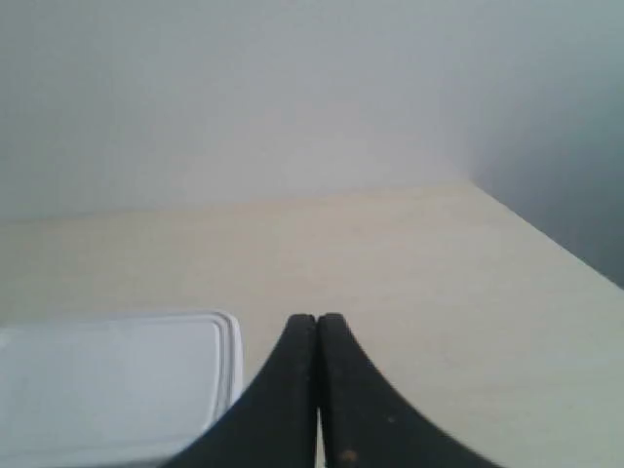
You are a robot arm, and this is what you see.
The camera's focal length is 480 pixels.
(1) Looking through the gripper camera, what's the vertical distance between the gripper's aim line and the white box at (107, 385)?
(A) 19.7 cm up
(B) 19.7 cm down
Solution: (B)
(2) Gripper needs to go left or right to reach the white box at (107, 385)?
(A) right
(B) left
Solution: (B)
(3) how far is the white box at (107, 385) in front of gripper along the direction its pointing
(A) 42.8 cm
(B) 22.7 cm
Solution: (B)
